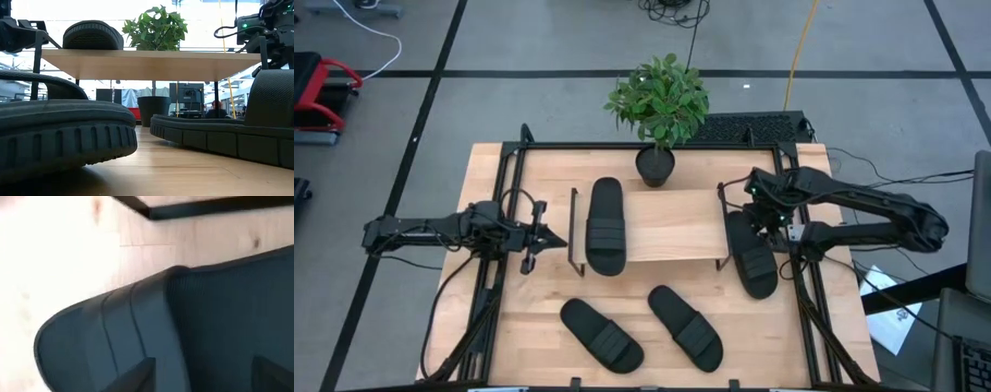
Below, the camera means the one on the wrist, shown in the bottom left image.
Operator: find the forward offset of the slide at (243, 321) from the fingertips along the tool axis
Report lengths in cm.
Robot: 5.8 cm.
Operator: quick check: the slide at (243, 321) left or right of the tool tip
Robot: Right.
